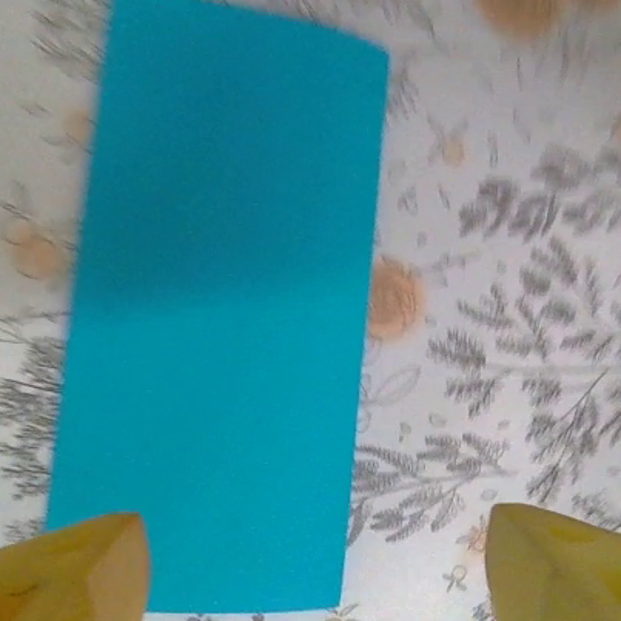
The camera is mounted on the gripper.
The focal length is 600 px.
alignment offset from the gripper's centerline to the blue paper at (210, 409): 3 cm left, then 4 cm down
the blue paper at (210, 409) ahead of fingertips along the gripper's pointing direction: 9 cm
